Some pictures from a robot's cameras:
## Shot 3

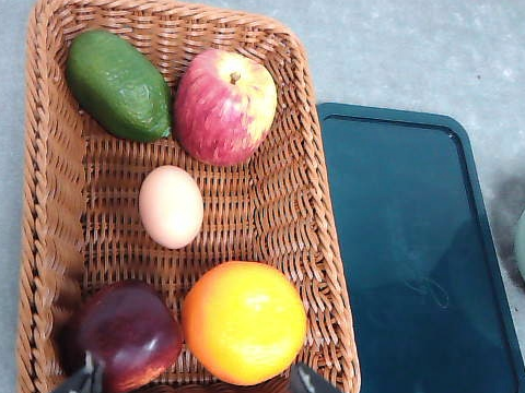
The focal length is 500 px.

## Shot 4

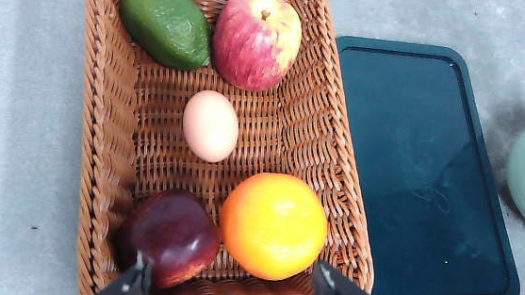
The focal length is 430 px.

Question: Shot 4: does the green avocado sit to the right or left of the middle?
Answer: Left

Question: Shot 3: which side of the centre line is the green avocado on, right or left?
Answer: Left

